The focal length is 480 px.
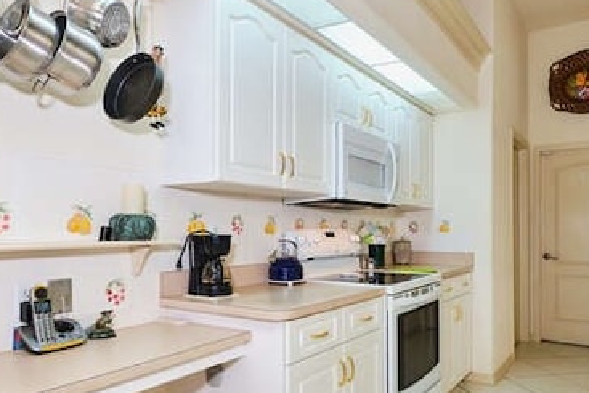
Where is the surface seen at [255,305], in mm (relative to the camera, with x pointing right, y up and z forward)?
(-144, -416, 1815)

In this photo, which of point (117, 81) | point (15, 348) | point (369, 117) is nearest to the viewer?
point (15, 348)

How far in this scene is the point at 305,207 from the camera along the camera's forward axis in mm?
2925

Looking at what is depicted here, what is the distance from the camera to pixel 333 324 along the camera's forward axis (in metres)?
1.96

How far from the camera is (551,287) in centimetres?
487

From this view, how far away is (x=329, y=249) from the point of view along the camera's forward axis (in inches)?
118

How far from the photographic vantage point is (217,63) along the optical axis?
1.89 metres

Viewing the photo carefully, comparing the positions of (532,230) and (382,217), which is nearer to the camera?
(382,217)

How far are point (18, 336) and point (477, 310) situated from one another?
10.4ft

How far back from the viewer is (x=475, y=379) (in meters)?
3.62

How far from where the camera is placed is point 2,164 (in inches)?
61.1

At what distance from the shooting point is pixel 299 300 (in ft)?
6.38

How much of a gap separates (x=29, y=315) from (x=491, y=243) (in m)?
3.15

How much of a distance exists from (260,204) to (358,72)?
0.98m

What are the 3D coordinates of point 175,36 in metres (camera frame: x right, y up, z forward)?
(-0.48, 0.65, 2.02)

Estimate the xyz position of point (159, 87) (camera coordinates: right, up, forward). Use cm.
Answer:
(-50, 40, 183)

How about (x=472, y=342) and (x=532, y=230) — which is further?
(x=532, y=230)

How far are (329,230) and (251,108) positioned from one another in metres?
1.27

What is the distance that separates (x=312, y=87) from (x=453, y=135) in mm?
1885

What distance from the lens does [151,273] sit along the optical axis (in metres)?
1.98

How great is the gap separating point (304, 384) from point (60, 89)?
1.36 metres

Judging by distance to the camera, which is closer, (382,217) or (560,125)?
(382,217)

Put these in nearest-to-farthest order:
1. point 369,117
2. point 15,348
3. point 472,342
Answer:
1. point 15,348
2. point 369,117
3. point 472,342
